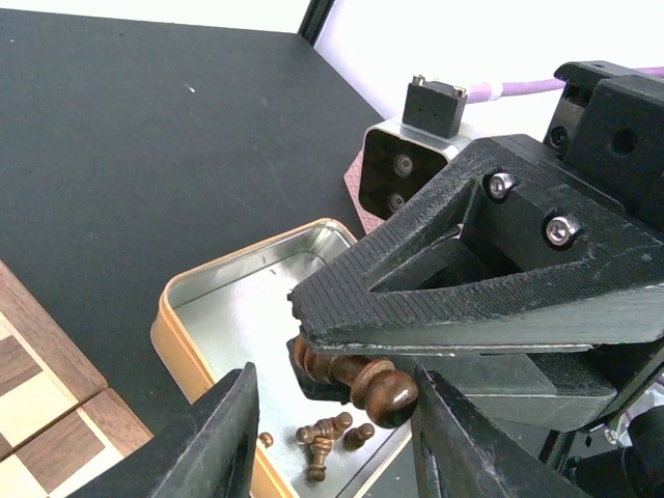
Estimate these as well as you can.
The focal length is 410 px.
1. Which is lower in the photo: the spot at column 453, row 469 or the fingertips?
the spot at column 453, row 469
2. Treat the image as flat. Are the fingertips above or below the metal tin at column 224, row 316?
below
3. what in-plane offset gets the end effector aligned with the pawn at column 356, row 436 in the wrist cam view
right 1.5 cm; down 18.3 cm
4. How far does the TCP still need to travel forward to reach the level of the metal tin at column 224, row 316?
20.3 cm
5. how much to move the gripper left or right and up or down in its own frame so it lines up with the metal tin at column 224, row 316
left 9.2 cm; down 11.9 cm
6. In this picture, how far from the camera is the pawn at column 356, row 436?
30.3 cm
